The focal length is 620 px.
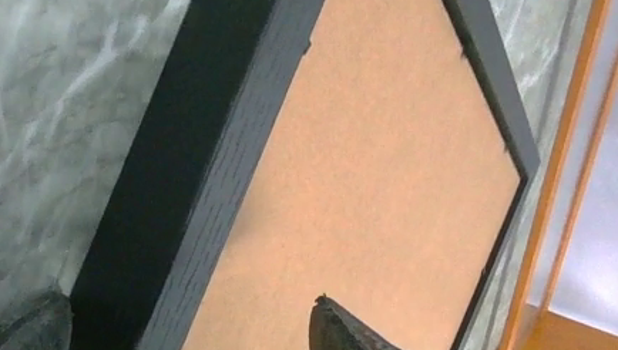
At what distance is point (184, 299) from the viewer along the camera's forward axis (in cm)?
14.6

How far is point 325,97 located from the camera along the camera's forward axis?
0.200 m

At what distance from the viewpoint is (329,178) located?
8.63 inches

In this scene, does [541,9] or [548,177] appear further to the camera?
[548,177]

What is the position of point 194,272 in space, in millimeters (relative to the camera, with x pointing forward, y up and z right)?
(147, -24, -28)

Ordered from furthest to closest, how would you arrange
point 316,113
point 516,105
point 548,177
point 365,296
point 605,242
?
point 605,242 → point 548,177 → point 516,105 → point 365,296 → point 316,113

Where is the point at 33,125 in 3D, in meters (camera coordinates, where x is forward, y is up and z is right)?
(0.124, 0.011, -0.058)

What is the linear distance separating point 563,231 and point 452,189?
43.6 centimetres

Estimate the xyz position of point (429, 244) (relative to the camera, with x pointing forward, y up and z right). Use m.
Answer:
(0.340, -0.038, 0.063)

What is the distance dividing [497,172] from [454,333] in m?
0.122

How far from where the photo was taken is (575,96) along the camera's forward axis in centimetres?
50.9

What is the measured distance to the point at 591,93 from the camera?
0.611 m

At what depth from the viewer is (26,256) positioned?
131 millimetres

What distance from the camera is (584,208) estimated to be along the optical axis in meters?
0.775

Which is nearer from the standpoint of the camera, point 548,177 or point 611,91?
point 548,177

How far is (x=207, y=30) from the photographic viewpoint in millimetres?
152

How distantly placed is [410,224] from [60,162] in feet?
0.671

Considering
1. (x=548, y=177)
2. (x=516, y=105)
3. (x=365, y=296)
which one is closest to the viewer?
(x=365, y=296)

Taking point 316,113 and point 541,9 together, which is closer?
point 316,113

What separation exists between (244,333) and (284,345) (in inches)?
1.33

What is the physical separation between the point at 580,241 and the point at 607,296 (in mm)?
73

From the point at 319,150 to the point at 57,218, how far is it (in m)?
0.096

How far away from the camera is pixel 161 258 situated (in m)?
0.139
